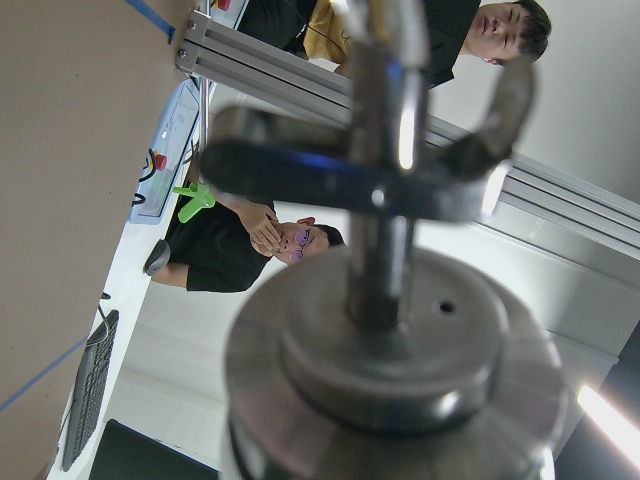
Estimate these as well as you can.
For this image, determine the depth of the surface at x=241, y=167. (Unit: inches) roughly 3.9 in
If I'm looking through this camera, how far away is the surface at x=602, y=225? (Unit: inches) roughly 23.1 in
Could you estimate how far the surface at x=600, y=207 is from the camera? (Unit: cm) roughly 57.9 cm
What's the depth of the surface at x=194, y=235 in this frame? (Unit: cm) roughly 166.1 cm
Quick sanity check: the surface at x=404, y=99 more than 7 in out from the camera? no
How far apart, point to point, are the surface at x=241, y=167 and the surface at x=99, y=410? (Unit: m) roughly 1.355 m
